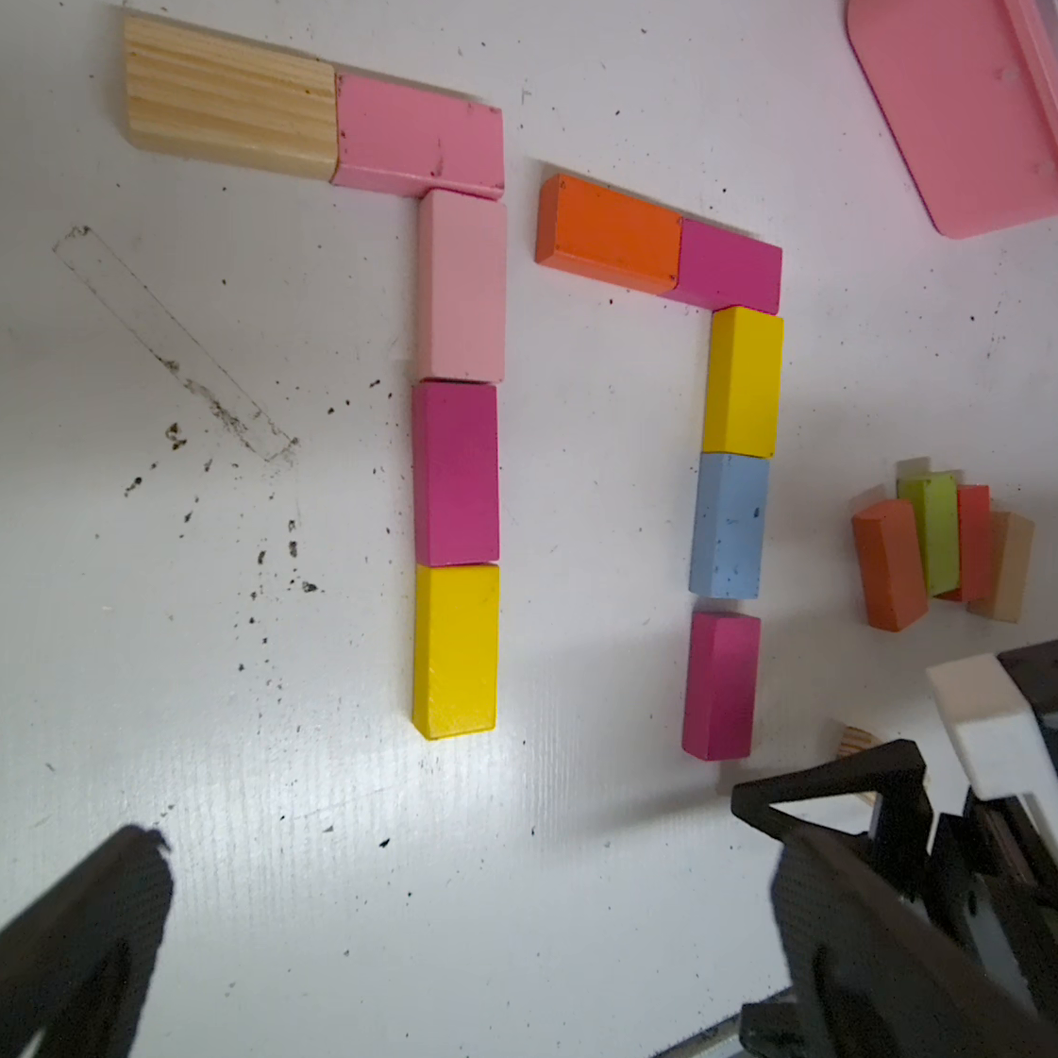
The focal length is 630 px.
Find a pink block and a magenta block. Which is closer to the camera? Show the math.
Pink block: at (418, 141), depth: about 21.4 cm
Magenta block: at (727, 636), depth: about 27.9 cm
Compare the depths: 21.4 < 27.9
Closer to the camera: pink block
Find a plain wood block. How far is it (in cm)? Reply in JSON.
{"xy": [224, 101], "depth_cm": 18.9}
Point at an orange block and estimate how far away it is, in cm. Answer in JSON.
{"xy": [607, 235], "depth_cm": 24.7}
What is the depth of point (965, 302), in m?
0.369
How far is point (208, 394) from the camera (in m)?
0.203
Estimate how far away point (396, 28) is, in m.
0.224
